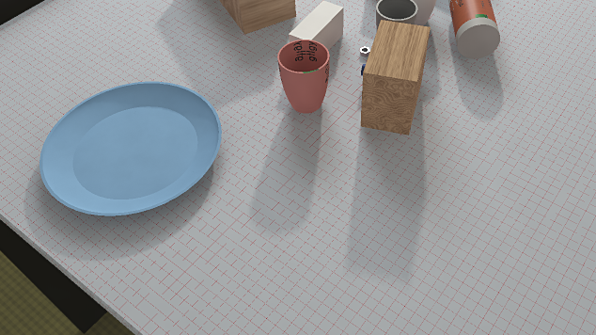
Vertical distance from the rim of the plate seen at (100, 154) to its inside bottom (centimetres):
1.4 cm
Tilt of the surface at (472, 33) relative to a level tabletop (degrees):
89°
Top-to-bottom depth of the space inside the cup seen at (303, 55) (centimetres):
7.2 cm
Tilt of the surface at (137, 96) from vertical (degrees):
66°
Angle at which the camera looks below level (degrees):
51°
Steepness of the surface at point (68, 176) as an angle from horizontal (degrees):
22°
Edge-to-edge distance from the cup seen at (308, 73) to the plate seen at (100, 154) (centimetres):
8.5 cm
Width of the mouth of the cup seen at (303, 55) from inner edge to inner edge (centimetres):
5.7 cm
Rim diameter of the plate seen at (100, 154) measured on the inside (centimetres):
20.0 cm
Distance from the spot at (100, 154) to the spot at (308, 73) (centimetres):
26.3 cm
